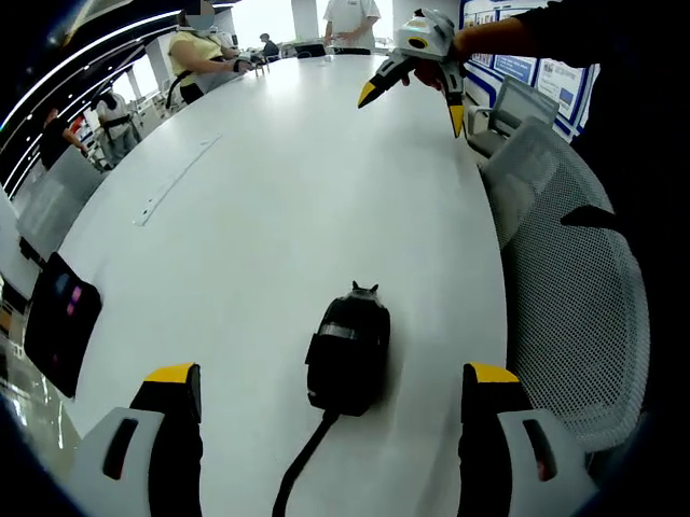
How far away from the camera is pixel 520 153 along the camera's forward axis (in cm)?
24.0

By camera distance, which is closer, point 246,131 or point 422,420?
point 422,420

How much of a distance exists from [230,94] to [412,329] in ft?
3.735

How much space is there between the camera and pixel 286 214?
297mm

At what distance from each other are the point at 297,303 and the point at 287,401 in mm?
101

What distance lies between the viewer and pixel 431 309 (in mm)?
221

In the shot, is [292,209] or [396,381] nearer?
[396,381]

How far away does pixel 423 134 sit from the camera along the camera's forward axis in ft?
1.339

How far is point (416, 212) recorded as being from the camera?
288 millimetres

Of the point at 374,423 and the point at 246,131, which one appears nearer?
the point at 374,423

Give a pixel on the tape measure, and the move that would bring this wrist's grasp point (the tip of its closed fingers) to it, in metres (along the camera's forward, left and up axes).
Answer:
(347, 352), offset (0.003, -0.001, 0.009)

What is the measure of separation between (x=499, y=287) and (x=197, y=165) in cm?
58.7

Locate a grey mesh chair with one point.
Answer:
[571,269]

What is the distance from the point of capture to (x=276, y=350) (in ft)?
0.679

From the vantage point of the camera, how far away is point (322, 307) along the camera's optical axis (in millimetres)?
229

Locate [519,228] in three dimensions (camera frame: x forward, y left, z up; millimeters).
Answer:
(248, -254, 47)

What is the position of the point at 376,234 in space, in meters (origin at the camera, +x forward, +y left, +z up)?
(0.273, -0.045, 0.034)

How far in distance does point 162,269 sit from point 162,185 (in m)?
0.259

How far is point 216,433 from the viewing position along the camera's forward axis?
0.515 ft
